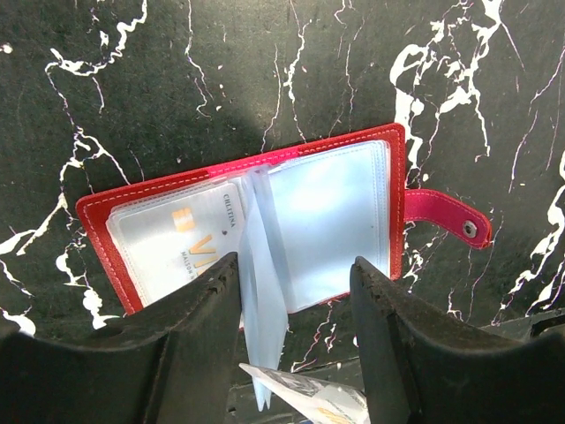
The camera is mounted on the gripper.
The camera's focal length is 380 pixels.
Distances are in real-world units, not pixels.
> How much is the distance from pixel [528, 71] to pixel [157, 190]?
20.4 cm
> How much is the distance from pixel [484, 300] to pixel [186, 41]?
28.0 cm
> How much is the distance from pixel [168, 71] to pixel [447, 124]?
14.4 cm
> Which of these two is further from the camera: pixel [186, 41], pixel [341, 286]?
Pixel [341, 286]
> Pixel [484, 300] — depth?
29.4 cm
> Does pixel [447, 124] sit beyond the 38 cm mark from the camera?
No
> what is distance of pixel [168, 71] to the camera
15.4 cm
